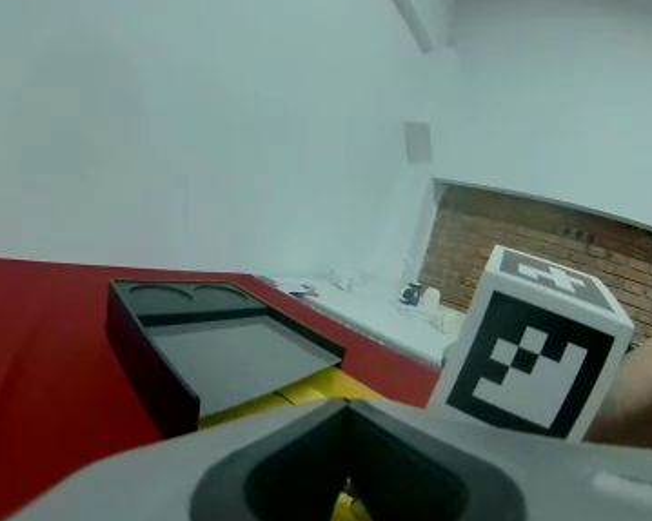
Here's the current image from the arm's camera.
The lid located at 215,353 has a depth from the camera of 11.2 inches.
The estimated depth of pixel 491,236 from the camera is 54.7 inches.
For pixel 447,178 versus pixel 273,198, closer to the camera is pixel 273,198.
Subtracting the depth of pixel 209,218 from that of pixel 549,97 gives 13.0 inches.
